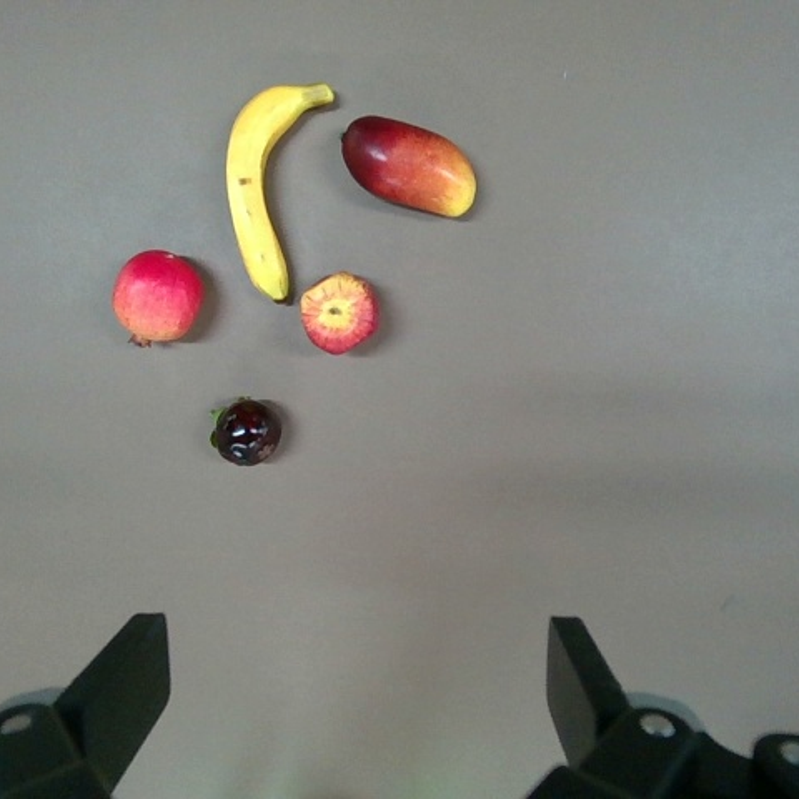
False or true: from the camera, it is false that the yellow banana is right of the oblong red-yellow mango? true
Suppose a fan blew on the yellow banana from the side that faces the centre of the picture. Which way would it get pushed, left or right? left
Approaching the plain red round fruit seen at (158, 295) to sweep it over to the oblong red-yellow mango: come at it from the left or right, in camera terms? left
